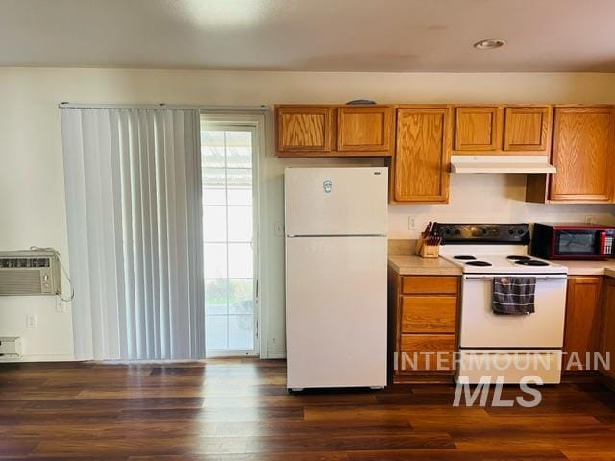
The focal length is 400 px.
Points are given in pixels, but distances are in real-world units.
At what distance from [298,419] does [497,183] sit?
244 cm

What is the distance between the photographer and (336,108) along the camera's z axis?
301 cm

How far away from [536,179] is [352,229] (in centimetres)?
167

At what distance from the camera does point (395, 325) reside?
2.95 m

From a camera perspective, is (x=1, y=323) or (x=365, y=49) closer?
(x=365, y=49)

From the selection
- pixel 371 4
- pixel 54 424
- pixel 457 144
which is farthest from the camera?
pixel 457 144

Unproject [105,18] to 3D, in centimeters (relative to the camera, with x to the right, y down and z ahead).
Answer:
(-112, -117, 222)

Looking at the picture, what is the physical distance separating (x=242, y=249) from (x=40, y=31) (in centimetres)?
200

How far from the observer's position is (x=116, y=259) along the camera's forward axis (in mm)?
3221

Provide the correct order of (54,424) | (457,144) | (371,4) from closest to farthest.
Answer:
(371,4) → (54,424) → (457,144)

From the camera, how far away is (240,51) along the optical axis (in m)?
2.77

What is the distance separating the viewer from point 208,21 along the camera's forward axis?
226 cm

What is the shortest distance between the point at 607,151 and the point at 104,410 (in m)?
4.09

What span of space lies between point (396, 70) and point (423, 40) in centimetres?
68

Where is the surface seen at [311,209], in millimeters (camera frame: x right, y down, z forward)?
(29, -140, 2709)

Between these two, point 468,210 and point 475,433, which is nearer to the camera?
point 475,433

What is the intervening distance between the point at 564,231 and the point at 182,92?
3203 mm

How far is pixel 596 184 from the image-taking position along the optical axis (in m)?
3.11

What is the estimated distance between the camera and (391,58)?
2.93 meters

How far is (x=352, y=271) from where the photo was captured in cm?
276

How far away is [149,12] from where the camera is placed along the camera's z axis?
7.06 ft

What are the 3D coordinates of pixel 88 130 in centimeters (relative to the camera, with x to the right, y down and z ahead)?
(-170, -78, 312)
